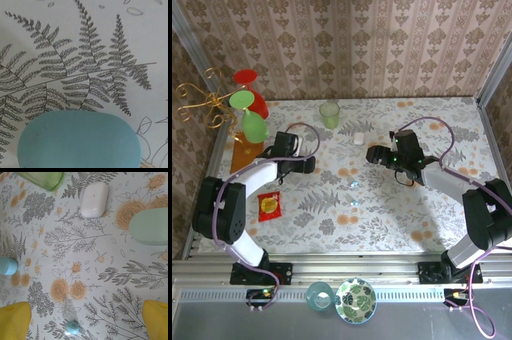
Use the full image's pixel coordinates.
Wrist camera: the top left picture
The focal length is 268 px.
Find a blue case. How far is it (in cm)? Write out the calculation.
Position in the image: (77, 154)
Opposite edges: (17, 153), (140, 153)
Span in pixels = 140 − 17 = 123 px
True span ≈ 5.9 cm
Distance from the camera = focal length × true span ÷ span in pixels = 268 × 5.9 ÷ 123 = 12.9 cm
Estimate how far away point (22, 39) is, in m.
0.161
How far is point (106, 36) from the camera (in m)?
0.161
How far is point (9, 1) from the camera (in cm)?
16.5
